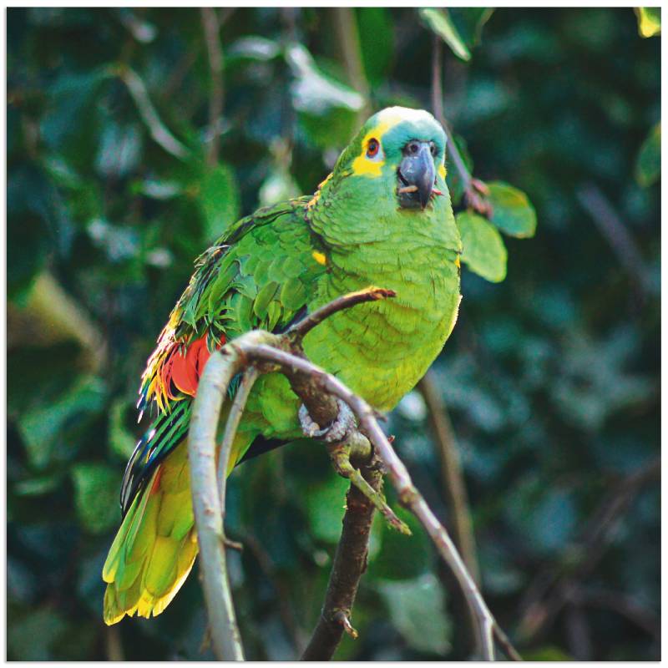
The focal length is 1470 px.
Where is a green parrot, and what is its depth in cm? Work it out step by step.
Location: (274, 295)
Opposite edges: (107, 620), (441, 128)
Span in the image = sqrt((441 - 107)^2 + (620 - 128)^2) = 595 px
Actual span ≈ 32.0 cm
Depth = focal length * actual span / span in the image = 1470 * 32.0 / 595 = 79.1 cm
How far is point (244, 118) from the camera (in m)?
1.16
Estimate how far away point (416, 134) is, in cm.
77.3
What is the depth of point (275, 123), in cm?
113.1
